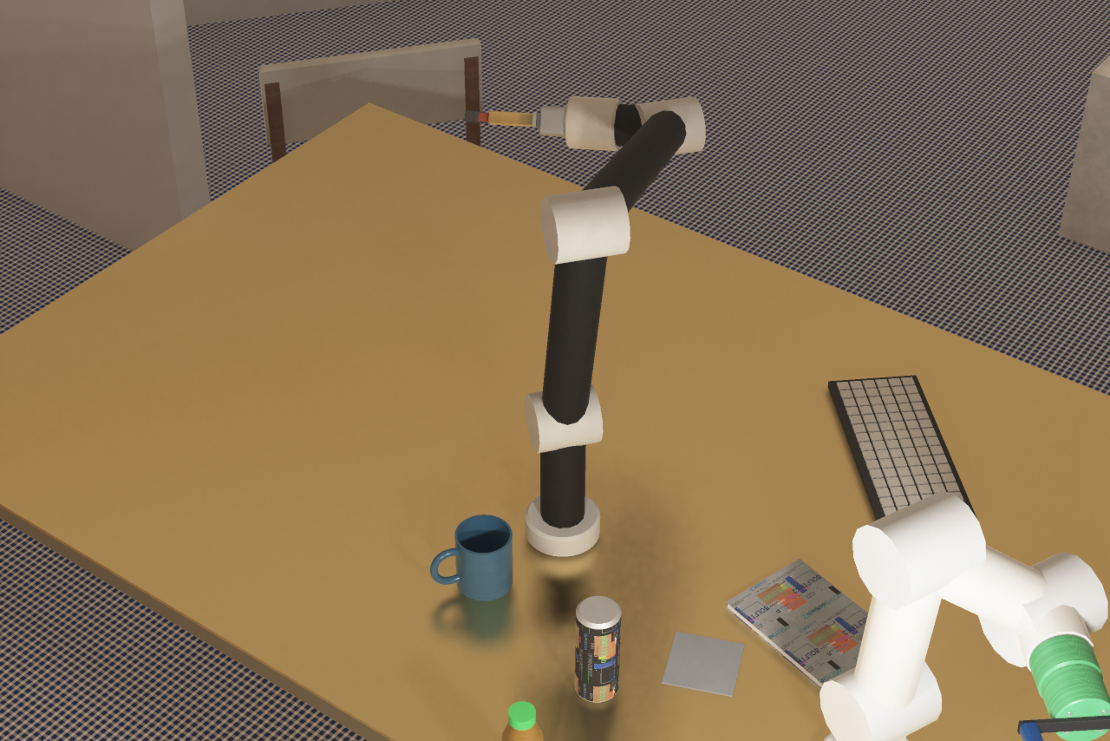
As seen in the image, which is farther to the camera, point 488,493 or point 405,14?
point 405,14

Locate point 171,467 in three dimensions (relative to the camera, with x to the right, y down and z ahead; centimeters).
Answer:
(-52.7, 13.3, 254.1)

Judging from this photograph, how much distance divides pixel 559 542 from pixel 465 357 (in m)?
0.447

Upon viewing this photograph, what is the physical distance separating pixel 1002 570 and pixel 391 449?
3.197 feet

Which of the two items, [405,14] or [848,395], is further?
[405,14]

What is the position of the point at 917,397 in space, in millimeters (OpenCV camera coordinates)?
(516, 39, 2636)

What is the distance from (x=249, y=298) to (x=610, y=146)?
65.6 cm

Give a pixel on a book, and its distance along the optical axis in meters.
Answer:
(804,620), 2.303 meters

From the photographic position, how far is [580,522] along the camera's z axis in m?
2.406

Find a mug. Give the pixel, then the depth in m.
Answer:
(479, 558), 2.297 m

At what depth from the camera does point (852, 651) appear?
2.264m

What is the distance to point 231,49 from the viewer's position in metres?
5.216

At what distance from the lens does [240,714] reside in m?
3.312

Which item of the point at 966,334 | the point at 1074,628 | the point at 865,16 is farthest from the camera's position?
the point at 865,16

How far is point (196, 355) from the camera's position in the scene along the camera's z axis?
8.976 ft

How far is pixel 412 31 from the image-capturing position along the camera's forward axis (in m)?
5.303

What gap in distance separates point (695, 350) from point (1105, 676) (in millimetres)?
790

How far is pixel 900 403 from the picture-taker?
8.613 ft

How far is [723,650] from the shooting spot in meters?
2.276
